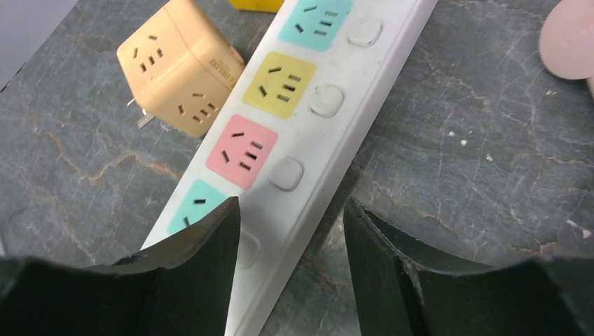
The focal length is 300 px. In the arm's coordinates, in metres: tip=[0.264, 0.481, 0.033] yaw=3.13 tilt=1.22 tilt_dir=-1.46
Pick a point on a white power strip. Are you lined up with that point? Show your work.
White power strip: at (275, 154)
Where the gripper would land if lowered straight down: (292, 202)
Gap right in the image ≈ -0.007 m
Gap up in the image ≈ 0.025 m
Image right, in the arm's axes = (cos(yaw), sin(yaw)) = (cos(3.13), sin(3.13)) = (-1.000, 0.012)
Image up, in the arm's axes = (-sin(yaw), cos(yaw)) = (-0.012, -1.000)
Move = gap right · image right + gap up · image up = -0.007 · (-1.000, 0.012) + 0.025 · (-0.012, -1.000) = (0.007, -0.025) m
New position = tip + move = (0.264, 0.481) + (0.007, -0.025) = (0.271, 0.456) m
Length of the move = √(0.007² + (-0.025)²) = 0.026 m
Lined up (within 0.02 m)? 0.026 ≥ 0.02, so no
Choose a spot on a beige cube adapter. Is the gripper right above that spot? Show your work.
Beige cube adapter: at (182, 63)
Where the gripper would land if lowered straight down: (292, 202)
Gap right in the image ≈ -0.051 m
Gap up in the image ≈ 0.072 m
Image right, in the arm's axes = (cos(yaw), sin(yaw)) = (cos(3.13), sin(3.13)) = (-1.000, 0.012)
Image up, in the arm's axes = (-sin(yaw), cos(yaw)) = (-0.012, -1.000)
Move = gap right · image right + gap up · image up = -0.051 · (-1.000, 0.012) + 0.072 · (-0.012, -1.000) = (0.050, -0.073) m
New position = tip + move = (0.264, 0.481) + (0.050, -0.073) = (0.314, 0.408) m
Length of the move = √(0.050² + (-0.073)²) = 0.088 m
Lined up (within 0.02 m)? 0.088 ≥ 0.02, so no
